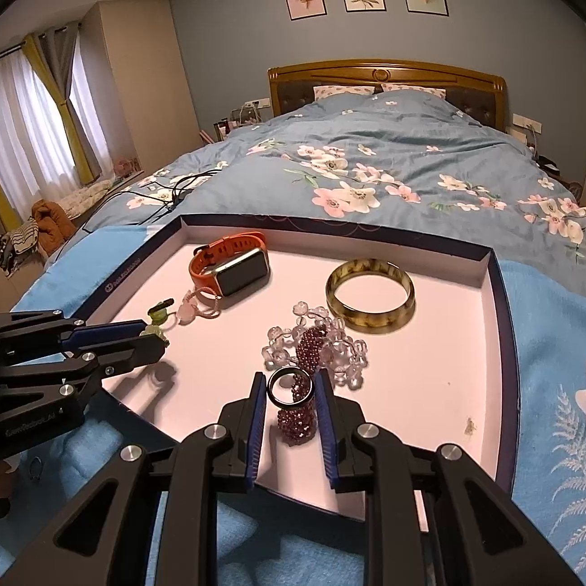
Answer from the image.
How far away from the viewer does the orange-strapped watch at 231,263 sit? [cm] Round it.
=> Maybe 20 cm.
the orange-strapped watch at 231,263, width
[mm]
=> Around 61 mm across.
